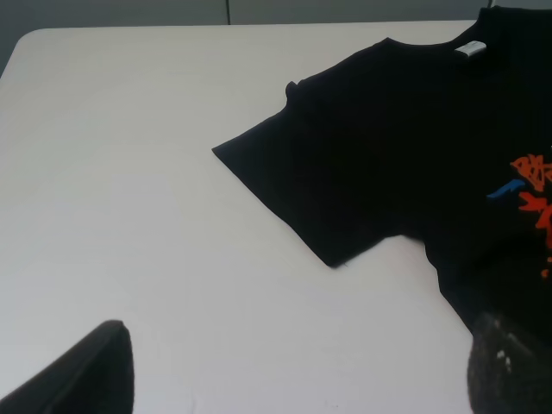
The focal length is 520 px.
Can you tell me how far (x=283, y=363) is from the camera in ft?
1.230

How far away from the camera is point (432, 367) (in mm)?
376

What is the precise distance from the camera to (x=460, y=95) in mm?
559

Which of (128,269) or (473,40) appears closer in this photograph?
(128,269)

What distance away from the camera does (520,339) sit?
8.7 cm

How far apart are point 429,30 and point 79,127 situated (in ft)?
1.403

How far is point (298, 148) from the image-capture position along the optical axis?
1.674ft

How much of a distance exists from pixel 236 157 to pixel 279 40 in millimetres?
202

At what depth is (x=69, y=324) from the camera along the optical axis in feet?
1.284

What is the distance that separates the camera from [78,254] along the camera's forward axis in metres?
0.432

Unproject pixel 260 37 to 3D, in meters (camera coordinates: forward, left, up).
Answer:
(0.634, 0.017, 0.201)

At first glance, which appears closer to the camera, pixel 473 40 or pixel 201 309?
pixel 201 309

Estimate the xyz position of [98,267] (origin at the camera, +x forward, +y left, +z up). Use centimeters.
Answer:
(42.4, 14.1, -5.1)

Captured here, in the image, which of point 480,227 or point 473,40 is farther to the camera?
point 473,40

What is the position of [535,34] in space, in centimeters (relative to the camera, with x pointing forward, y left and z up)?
(61.7, -30.3, 19.8)

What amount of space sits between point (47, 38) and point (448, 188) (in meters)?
0.485

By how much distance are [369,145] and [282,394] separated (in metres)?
0.256

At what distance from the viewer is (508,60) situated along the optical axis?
0.595m

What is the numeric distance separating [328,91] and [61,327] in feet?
1.134

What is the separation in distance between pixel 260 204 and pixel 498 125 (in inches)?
10.09

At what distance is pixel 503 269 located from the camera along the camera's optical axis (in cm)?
42.9
